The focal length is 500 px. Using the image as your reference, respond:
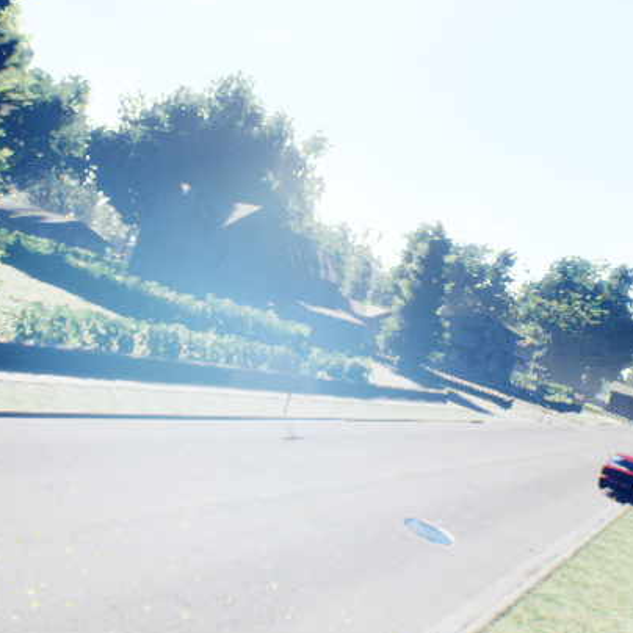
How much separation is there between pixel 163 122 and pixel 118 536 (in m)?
65.1

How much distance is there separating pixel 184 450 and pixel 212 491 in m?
2.00

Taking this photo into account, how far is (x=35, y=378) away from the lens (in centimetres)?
1339

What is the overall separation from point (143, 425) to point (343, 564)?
6272 millimetres

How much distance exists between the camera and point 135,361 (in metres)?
16.7

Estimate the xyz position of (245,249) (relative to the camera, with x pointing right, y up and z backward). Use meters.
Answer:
(-6.69, 6.26, -45.56)

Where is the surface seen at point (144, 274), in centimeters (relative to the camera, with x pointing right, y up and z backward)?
(-1621, 401, -4610)

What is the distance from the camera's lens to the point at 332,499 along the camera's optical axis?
1203 centimetres

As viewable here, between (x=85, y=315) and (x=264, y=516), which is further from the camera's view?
(x=85, y=315)

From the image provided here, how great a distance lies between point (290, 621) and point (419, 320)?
47.6 metres

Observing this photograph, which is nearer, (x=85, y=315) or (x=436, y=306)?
(x=85, y=315)

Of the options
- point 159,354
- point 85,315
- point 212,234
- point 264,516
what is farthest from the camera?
point 212,234

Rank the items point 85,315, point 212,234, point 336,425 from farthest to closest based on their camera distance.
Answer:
point 212,234 → point 336,425 → point 85,315

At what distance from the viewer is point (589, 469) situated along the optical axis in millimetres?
27692

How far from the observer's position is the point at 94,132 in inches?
2177

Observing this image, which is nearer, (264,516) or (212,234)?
(264,516)

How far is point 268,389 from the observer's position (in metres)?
21.8

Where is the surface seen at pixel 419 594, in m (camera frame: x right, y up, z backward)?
(1.69, -4.63, -9.07)

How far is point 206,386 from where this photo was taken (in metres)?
18.7

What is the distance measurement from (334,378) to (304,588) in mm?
17882

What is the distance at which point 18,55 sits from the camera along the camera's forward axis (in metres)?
12.3

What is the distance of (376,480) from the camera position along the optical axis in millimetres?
14449

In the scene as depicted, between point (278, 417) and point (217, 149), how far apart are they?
52.2 m
